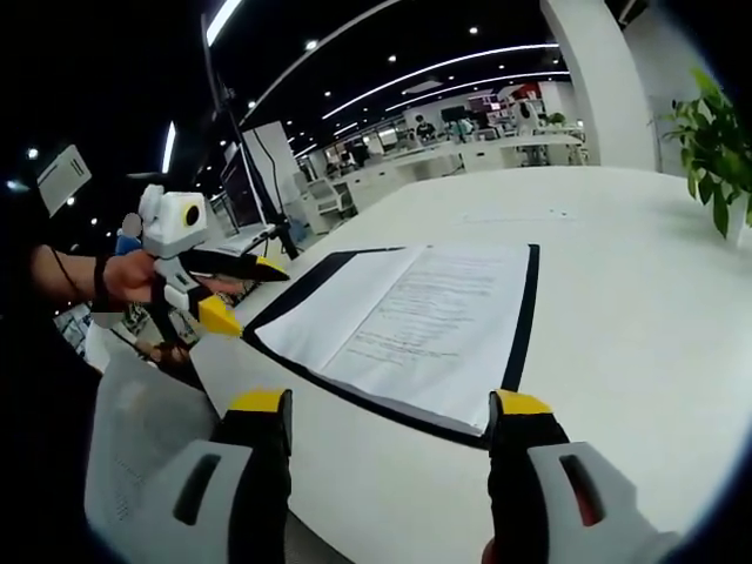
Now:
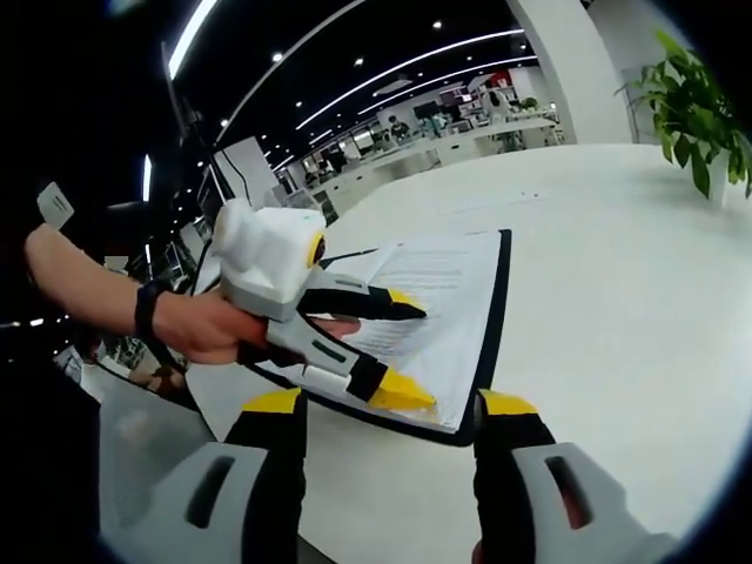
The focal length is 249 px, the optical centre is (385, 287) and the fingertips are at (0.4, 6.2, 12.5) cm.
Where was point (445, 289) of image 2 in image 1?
[476, 294]
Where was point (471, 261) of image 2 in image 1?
[501, 271]
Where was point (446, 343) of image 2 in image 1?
[475, 346]
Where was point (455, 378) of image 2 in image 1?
[483, 381]
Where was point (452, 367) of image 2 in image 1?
[480, 369]
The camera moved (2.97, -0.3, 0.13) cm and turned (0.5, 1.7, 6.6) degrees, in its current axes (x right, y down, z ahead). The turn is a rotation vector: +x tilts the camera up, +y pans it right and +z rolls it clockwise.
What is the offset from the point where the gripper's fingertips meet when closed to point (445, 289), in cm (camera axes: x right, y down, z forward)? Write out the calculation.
Same point in image 1: (476, 294)
Lens distortion: too large to triangulate
Depth by eye: about 28.8 cm
Right of the camera: about 7.1 cm
Down from the camera: about 0.3 cm
From the fingertips = (right, down, depth) - fingertips = (7.1, 0.3, 28.8) - (0.4, 6.2, 12.5) = (6.7, -5.9, 16.3) cm
Is that point where the fingertips would close? no
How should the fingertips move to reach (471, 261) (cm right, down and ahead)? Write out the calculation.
Same point in image 1: (501, 271)
Lens distortion: too large to triangulate
Depth by eye: about 31.5 cm
Right of the camera: about 11.4 cm
Down from the camera: about -3.5 cm
From the fingertips = (right, down, depth) - fingertips = (11.4, -3.5, 31.5) - (0.4, 6.2, 12.5) = (11.0, -9.7, 19.0) cm
Is that point where the fingertips would close? no
